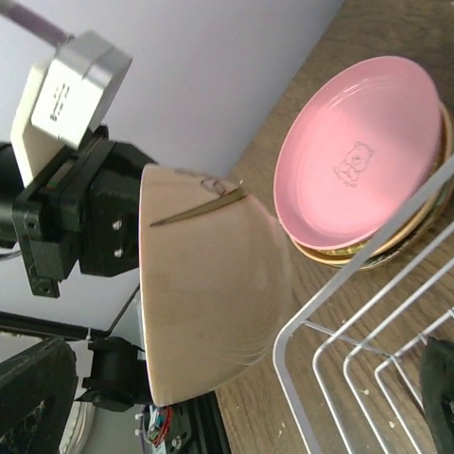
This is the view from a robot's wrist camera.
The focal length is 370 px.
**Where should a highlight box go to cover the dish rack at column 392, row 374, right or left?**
right

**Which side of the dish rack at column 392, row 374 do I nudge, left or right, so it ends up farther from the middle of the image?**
left

